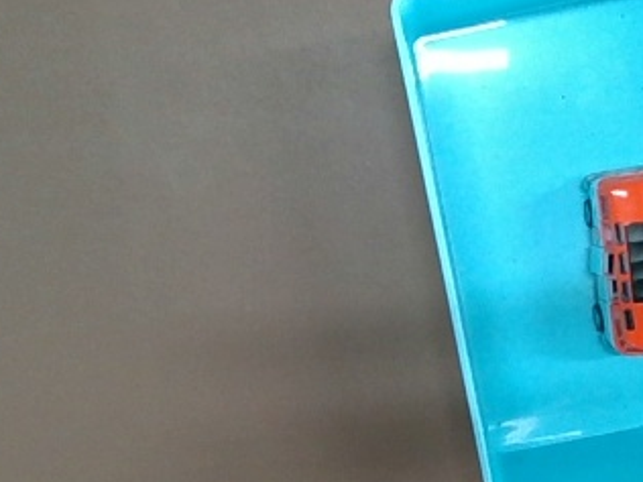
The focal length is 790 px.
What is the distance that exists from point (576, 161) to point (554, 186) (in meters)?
0.022

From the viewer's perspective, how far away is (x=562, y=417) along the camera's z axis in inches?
21.36

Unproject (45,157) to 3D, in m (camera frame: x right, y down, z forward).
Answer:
(-0.189, -0.056, 0.572)

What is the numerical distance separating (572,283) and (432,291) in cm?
9.8

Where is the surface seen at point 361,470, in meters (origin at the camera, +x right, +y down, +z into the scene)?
(0.029, 0.168, 0.562)

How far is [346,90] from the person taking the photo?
54.5cm

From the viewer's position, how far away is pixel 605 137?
20.73 inches

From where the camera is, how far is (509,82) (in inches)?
20.93

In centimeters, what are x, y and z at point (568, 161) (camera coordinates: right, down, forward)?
(16.9, -5.4, 53.0)

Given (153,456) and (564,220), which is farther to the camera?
(153,456)

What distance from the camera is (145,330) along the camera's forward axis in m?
0.573

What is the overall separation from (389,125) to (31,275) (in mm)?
275

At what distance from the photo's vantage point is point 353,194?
550 millimetres

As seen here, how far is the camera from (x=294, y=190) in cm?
55.4

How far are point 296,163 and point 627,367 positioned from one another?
0.896 ft

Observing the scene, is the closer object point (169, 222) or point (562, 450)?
point (562, 450)

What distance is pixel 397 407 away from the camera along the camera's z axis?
0.556 metres

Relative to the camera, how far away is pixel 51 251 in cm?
57.6

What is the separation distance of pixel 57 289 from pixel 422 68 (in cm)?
29.9

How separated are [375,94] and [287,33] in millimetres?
71

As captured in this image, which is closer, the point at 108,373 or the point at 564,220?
the point at 564,220
